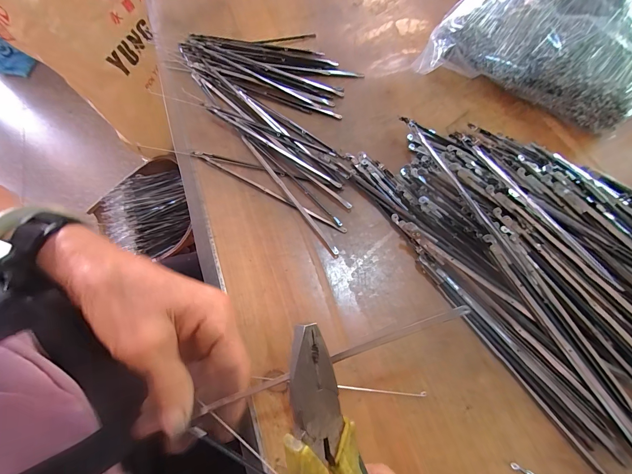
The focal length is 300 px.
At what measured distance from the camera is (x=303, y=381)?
0.433ft

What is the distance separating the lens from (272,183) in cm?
30.7

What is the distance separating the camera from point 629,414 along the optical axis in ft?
0.688

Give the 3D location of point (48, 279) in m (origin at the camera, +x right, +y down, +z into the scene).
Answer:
(-0.176, 0.028, 0.199)

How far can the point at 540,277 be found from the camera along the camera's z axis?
233mm

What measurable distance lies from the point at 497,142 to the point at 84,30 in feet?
2.516

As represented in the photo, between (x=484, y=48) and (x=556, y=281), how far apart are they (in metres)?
0.252

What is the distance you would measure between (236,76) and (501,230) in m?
0.329

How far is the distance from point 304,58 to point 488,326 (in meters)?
0.349

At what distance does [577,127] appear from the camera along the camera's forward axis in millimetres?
314

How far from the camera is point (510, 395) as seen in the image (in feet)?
0.734

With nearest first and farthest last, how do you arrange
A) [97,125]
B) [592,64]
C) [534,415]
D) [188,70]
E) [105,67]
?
[534,415] → [592,64] → [188,70] → [105,67] → [97,125]

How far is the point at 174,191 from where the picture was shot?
2.913 ft

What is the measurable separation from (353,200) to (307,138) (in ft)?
0.297

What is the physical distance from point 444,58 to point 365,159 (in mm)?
161

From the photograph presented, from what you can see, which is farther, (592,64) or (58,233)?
(592,64)

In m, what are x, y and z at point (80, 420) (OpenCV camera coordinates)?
(-0.188, 0.147, 0.242)

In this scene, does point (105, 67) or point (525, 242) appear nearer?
point (525, 242)

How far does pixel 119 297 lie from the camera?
0.565 feet

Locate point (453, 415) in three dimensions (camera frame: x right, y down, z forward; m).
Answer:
(0.101, 0.131, 0.222)

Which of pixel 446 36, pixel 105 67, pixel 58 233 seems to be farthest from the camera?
pixel 105 67

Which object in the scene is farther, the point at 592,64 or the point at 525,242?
the point at 592,64

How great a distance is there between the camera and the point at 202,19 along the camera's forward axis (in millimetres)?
427
